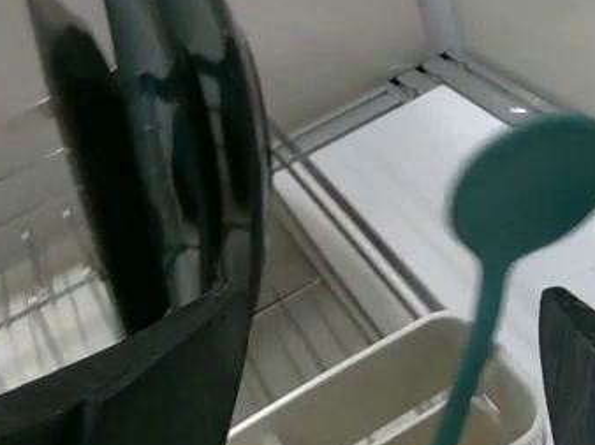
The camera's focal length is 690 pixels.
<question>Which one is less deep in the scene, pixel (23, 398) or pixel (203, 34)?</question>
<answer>pixel (23, 398)</answer>
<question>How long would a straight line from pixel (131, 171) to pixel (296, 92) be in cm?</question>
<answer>38.6</answer>
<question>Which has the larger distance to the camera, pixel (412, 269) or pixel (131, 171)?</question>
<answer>pixel (412, 269)</answer>
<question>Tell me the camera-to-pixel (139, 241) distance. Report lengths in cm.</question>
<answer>30.6</answer>
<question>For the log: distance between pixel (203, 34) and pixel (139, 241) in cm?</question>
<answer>9.1</answer>
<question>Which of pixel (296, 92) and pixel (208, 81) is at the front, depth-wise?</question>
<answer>pixel (208, 81)</answer>
